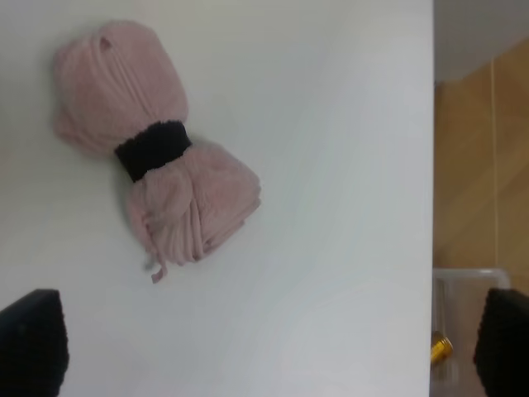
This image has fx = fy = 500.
Right now, the towel at x=157, y=149 is 265mm from the gripper tips.
